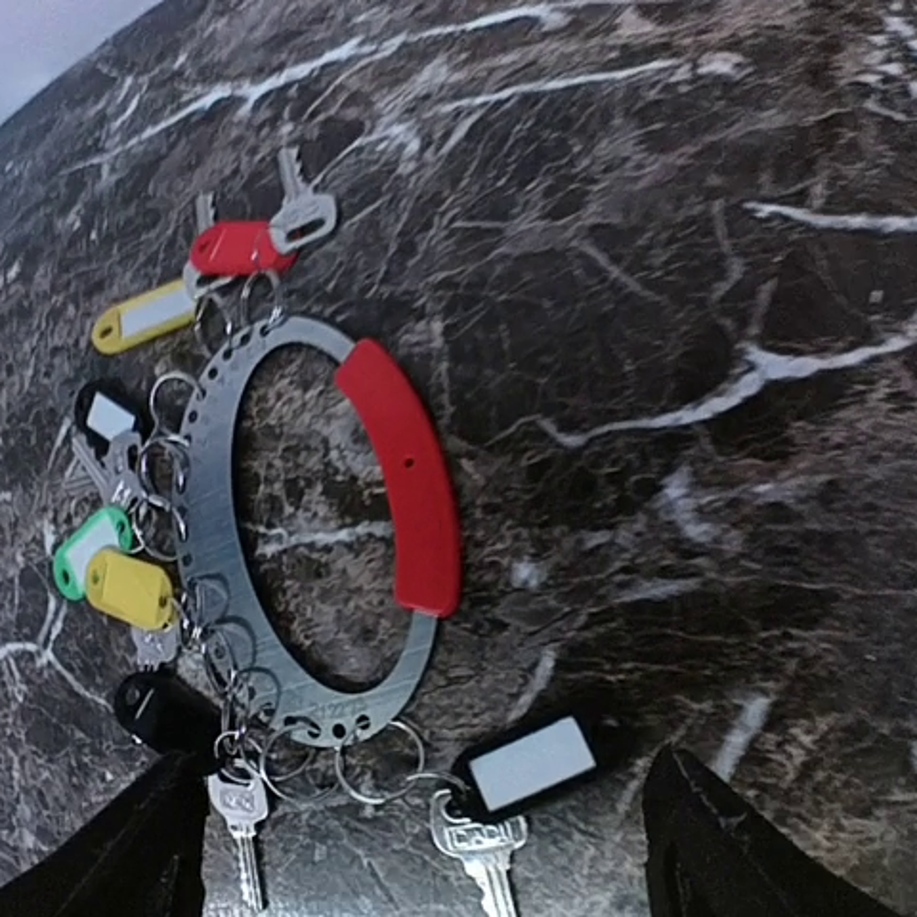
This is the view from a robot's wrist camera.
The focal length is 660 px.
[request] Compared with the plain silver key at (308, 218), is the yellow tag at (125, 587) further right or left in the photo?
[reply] Left.
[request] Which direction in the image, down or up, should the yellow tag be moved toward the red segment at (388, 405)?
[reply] Up.
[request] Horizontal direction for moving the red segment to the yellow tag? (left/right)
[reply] Left.
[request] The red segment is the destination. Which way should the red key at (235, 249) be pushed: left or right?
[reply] Right.
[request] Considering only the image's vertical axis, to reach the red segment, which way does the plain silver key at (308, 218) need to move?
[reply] Down.
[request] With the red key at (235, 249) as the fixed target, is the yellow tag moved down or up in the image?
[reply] Up.
